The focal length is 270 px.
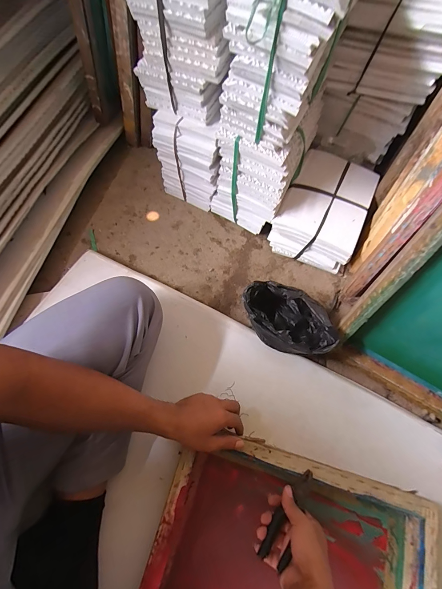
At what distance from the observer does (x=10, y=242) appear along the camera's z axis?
24.96 inches

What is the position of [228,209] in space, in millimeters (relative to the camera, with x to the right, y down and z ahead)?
(19, -218, 705)

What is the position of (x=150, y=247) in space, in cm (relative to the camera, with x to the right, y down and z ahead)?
(-18.4, -12.3, 71.2)

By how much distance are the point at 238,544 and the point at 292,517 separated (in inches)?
5.14

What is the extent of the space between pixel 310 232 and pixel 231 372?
14.45 inches

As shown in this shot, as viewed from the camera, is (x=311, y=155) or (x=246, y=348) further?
(x=311, y=155)

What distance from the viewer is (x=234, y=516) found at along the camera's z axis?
19.14 inches

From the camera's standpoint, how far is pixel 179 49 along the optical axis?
18.20 inches

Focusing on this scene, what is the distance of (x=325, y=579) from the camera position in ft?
1.137

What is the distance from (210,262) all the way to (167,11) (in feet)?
1.503

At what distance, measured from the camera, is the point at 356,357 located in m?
0.598

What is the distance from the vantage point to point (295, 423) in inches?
21.57

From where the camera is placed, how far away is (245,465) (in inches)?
20.22

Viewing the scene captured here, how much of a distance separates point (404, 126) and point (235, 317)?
59.7 cm

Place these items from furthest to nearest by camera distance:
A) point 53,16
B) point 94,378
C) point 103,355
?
1. point 53,16
2. point 103,355
3. point 94,378

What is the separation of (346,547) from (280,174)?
0.702 meters

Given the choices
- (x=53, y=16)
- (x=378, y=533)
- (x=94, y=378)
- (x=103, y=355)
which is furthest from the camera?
(x=53, y=16)

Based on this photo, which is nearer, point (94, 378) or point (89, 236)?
point (94, 378)

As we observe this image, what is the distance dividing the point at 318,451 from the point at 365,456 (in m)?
0.093

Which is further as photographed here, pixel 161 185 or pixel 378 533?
pixel 161 185

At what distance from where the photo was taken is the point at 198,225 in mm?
745

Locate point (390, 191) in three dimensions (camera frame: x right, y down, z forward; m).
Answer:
(0.386, -0.235, 0.623)

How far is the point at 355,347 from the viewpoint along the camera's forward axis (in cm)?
60.9
